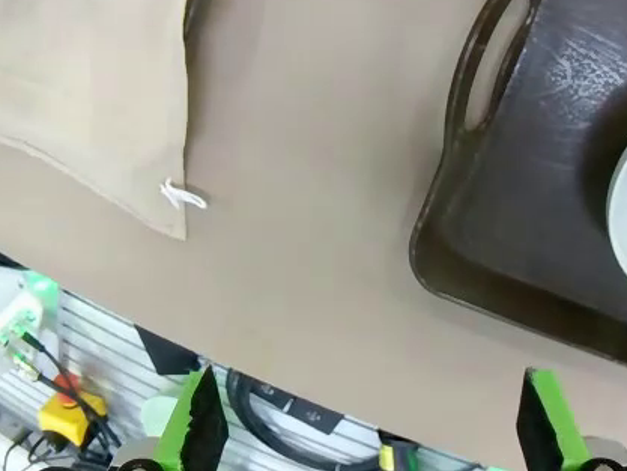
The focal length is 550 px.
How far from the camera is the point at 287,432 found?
0.665 m

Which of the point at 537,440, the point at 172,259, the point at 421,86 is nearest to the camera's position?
the point at 537,440

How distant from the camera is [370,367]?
40.1 centimetres

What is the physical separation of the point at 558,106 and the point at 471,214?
8.6 centimetres

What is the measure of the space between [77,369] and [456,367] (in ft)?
1.881

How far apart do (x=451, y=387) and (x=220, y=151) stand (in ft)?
0.785

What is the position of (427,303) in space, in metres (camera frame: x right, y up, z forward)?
(0.077, -0.046, 0.363)

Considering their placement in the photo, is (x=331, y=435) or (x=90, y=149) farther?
(x=331, y=435)

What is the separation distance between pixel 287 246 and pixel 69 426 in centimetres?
51.6

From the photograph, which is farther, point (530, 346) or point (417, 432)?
point (417, 432)

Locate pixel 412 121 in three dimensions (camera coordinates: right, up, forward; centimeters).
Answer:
(5.8, 6.7, 31.2)

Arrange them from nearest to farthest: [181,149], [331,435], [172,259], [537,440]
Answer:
[537,440] < [181,149] < [172,259] < [331,435]

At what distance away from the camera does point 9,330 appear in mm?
632

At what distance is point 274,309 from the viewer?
400 mm

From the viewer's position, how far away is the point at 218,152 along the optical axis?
14.00 inches

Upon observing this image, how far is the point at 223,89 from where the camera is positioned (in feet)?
1.099

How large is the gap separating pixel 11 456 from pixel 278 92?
0.843 meters

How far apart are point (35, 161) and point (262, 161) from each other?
0.664 feet

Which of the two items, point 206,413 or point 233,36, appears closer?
point 206,413

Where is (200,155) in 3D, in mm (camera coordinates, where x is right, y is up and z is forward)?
(-76, 53, 360)

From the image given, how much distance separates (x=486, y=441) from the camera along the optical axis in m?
0.407

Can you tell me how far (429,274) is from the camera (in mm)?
326

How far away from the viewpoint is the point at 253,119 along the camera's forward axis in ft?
1.110
